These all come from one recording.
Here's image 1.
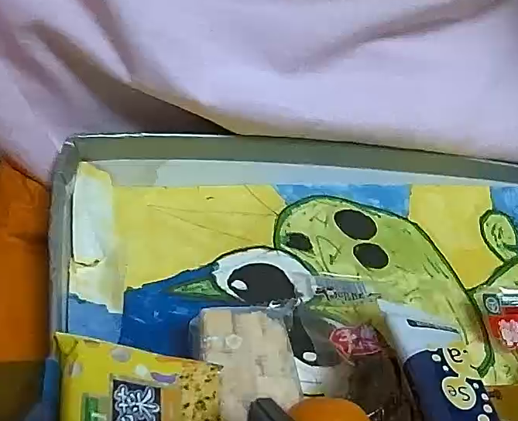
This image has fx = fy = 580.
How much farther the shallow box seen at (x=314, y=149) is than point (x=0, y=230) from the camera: 8.1cm.
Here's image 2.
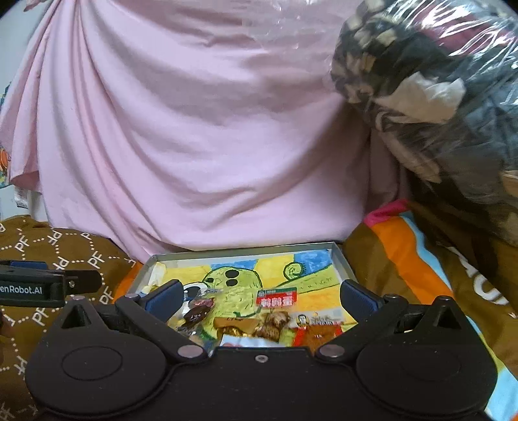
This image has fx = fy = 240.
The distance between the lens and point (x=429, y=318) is 6.2cm.
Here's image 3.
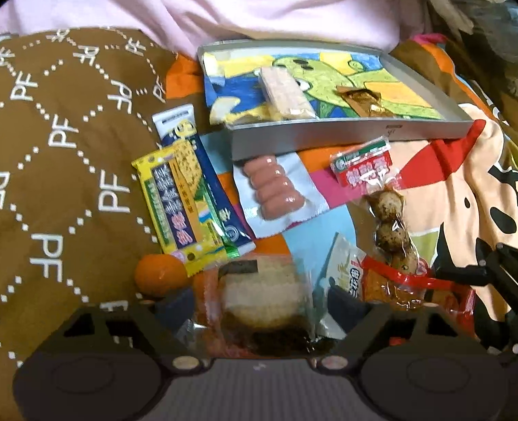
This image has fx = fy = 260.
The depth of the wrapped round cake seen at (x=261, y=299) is 14.2cm.
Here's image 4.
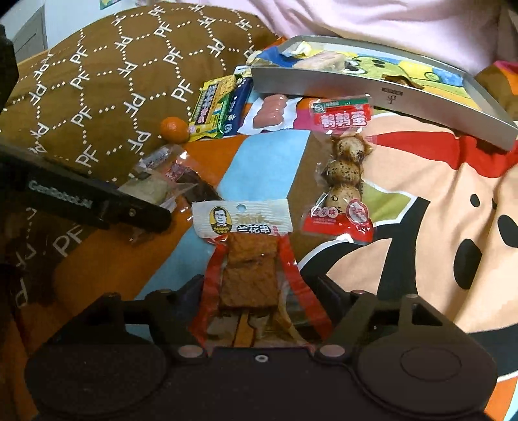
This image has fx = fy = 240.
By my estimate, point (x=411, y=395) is 3.4cm from the camera.
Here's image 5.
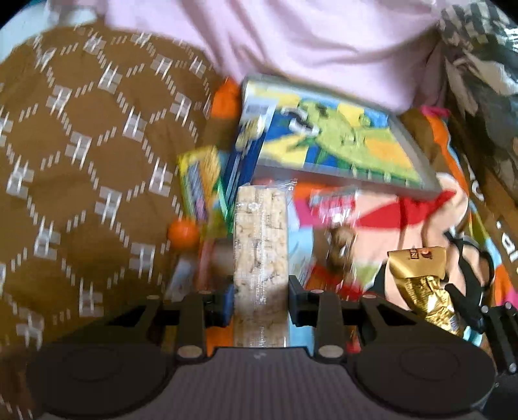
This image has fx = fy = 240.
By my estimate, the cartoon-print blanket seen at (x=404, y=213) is 33.1cm from the camera.
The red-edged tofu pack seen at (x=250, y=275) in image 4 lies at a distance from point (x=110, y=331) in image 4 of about 8.8cm.
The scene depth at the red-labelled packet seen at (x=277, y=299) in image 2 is 33.3cm.
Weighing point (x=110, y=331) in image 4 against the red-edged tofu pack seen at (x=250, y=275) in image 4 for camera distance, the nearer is point (x=110, y=331) in image 4.
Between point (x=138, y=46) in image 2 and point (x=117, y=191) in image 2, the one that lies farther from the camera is point (x=117, y=191) in image 2.
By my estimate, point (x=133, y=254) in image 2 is 43.3cm from the camera.
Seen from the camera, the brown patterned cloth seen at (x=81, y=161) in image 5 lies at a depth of 18.9cm.
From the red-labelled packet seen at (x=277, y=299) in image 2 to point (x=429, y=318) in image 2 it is 28.3cm.
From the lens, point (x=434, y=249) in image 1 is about 32.5cm away.
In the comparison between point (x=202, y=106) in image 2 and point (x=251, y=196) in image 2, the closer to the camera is point (x=202, y=106) in image 2.
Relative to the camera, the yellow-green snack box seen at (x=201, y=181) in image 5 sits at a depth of 26.8cm.
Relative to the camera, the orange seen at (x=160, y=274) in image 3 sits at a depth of 15.0cm.
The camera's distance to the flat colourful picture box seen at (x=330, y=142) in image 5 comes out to 36.1cm.
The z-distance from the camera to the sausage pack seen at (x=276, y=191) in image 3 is 20.9cm.
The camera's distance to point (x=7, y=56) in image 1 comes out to 24.1cm.
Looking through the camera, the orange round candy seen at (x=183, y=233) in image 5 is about 23.4cm away.
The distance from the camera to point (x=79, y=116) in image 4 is 23.5cm.
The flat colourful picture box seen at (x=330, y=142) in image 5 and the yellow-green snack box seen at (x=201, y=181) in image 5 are 22.1cm apart.
